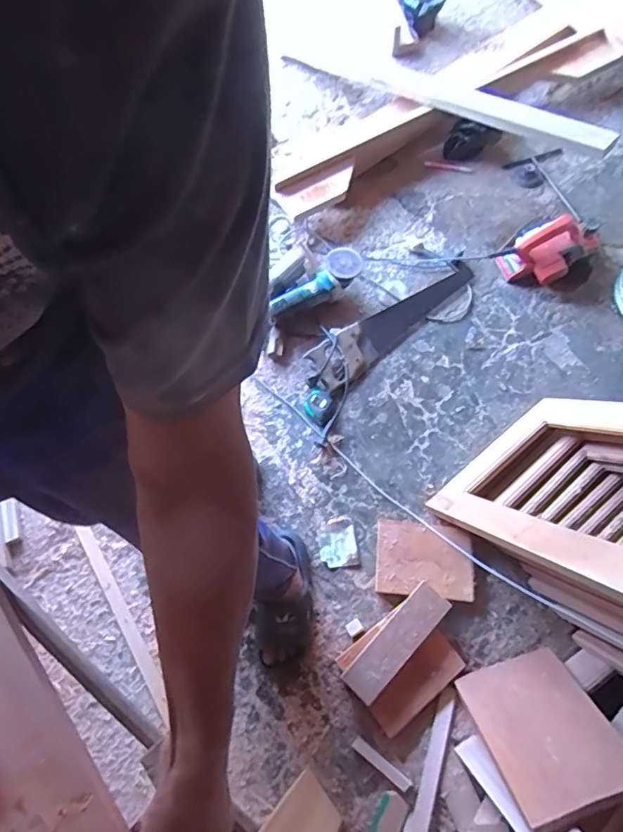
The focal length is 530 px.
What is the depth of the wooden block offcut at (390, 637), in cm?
105.7
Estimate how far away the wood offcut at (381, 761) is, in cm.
102.1
